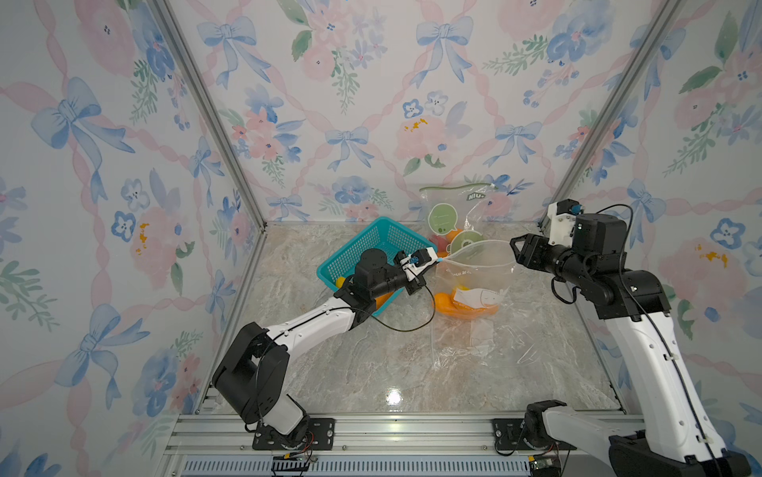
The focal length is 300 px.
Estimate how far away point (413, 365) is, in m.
0.874
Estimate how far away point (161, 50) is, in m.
0.723
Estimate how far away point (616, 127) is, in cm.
89.0
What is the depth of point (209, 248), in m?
0.917
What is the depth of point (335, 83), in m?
0.856
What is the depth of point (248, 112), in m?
0.912
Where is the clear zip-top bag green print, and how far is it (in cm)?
(447, 209), 97.5 cm
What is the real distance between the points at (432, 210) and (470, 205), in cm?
13.5
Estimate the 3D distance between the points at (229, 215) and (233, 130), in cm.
28.4
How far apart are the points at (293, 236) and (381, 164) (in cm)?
45.8
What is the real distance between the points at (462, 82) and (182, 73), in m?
0.768
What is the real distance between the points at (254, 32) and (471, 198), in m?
0.763
